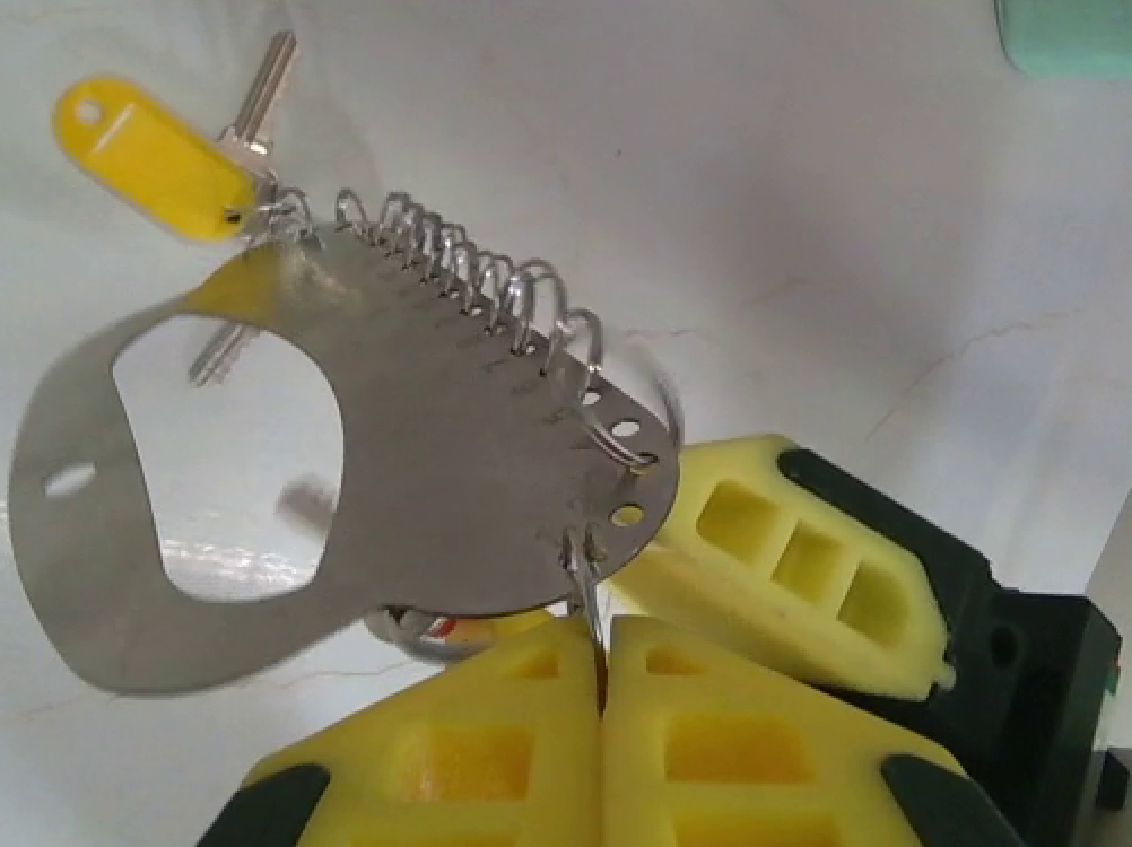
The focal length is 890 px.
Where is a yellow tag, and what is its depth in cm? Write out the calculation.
Position in the image: (111, 127)
Endpoints: (123, 197), (179, 123)
Size in pixels = √((179 - 123)² + (197 - 123)²) = 93 px
True size ≈ 2.2 cm
Distance from the camera = focal length × true size / size in pixels = 890 × 2.2 / 93 = 21.1 cm
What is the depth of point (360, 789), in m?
0.061
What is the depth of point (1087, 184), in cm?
47.3
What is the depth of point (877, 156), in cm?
36.8
